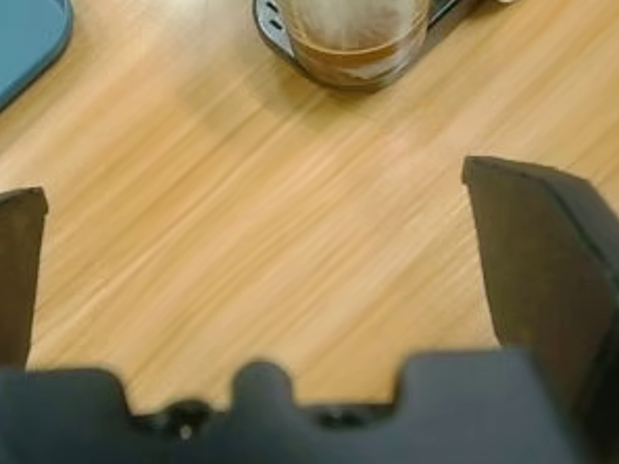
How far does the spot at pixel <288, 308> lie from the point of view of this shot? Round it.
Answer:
28 cm
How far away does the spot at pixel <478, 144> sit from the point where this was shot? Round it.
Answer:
30 cm
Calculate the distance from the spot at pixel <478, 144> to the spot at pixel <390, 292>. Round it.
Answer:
8 cm
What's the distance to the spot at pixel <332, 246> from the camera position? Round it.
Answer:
29 cm
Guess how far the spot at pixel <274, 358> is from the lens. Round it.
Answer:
27 cm
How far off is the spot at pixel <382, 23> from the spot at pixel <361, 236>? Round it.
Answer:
9 cm
